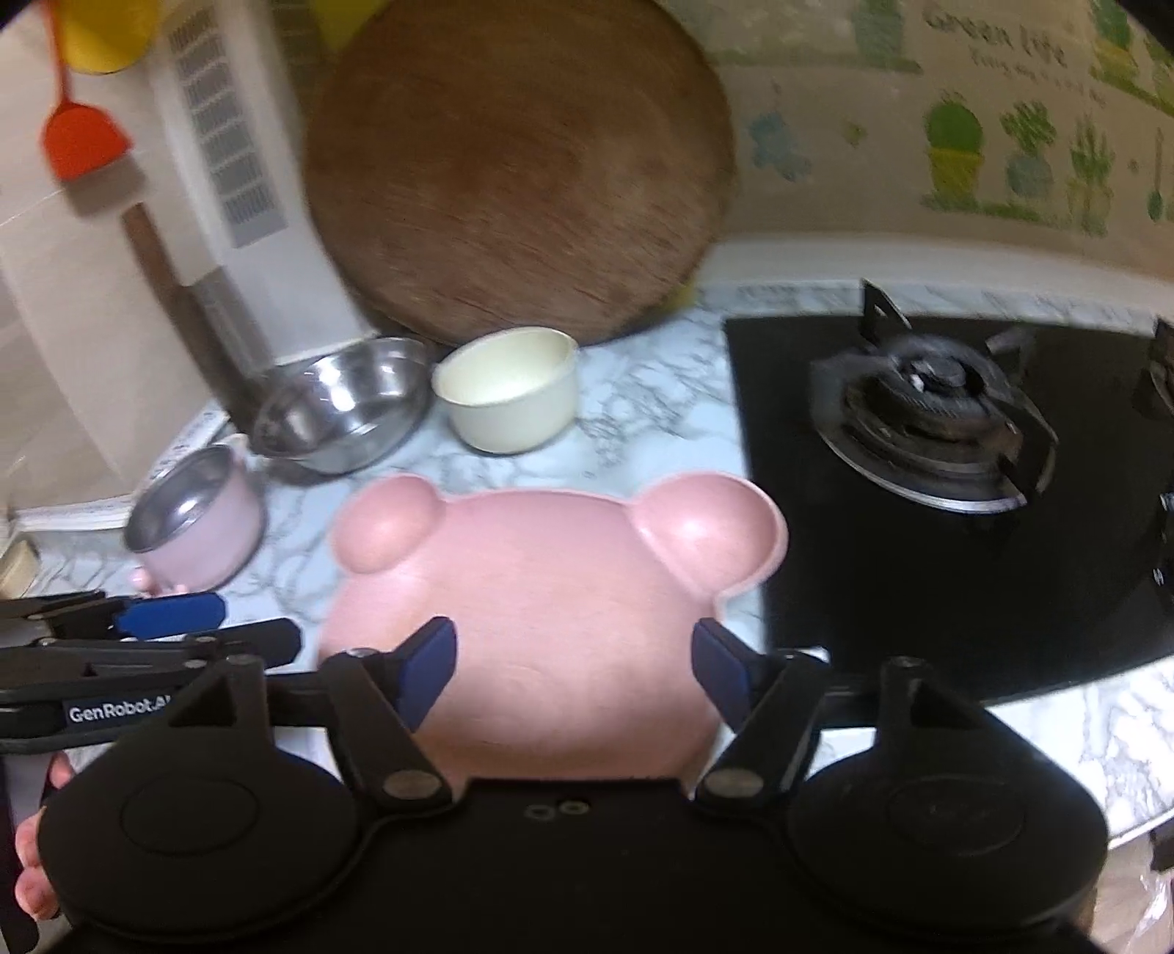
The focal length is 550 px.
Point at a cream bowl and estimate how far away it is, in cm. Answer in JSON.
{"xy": [536, 405], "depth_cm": 38.0}
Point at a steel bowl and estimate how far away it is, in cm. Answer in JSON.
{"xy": [340, 415], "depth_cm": 49.8}
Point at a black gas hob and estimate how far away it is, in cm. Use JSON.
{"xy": [968, 481], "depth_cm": 28.6}
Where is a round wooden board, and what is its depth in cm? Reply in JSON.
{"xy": [507, 164], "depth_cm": 38.8}
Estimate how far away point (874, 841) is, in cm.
4.2
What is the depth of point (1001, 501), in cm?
26.9
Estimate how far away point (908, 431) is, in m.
0.321
